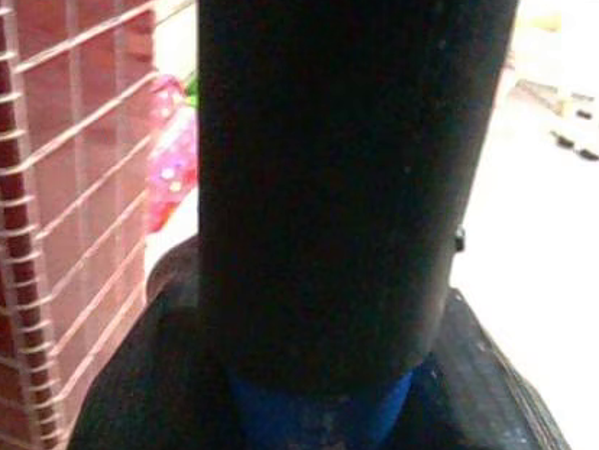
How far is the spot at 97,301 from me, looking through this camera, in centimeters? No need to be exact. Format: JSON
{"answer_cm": 41}
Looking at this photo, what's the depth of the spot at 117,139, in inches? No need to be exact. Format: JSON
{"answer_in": 15}
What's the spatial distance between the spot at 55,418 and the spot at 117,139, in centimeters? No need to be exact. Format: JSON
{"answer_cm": 20}
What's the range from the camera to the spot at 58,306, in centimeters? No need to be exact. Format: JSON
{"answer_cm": 35}
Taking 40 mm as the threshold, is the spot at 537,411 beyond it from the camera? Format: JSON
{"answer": true}
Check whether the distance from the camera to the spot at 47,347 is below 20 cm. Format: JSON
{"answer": false}
